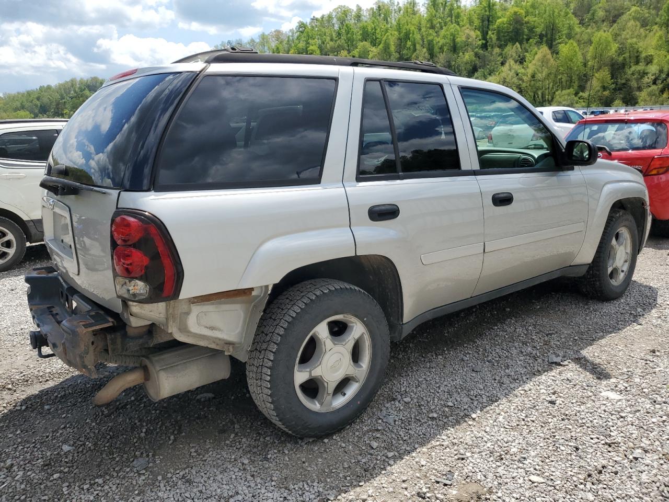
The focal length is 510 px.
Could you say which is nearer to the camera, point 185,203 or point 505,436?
point 185,203

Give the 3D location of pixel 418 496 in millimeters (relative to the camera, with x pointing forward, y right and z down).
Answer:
(2303, 379, 1110)

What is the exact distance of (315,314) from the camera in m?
2.47

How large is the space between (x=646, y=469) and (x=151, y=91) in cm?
292

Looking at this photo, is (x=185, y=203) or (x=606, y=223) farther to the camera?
(x=606, y=223)

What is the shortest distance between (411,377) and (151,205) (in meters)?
2.05

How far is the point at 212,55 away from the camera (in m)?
2.51

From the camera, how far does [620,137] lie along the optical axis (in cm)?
695

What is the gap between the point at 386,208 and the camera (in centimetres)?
273

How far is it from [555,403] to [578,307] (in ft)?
5.72

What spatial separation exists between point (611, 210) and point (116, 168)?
4052 millimetres

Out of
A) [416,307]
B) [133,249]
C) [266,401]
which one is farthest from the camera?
[416,307]

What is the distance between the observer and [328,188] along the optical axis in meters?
2.56

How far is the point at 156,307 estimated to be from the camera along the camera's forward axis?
2172mm

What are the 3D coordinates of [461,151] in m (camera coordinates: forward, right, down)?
(3.22, 0.80, -0.63)

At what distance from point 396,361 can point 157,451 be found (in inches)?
65.4

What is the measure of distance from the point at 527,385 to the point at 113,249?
8.35ft

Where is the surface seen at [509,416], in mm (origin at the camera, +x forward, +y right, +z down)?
(2873, 987, 933)

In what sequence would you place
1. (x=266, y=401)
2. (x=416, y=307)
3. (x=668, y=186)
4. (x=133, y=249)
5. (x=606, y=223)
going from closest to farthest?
(x=133, y=249), (x=266, y=401), (x=416, y=307), (x=606, y=223), (x=668, y=186)

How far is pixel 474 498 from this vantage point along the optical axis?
7.47 ft

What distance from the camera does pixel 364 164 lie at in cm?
274

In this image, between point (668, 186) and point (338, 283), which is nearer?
point (338, 283)

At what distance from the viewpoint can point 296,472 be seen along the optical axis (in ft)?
8.02
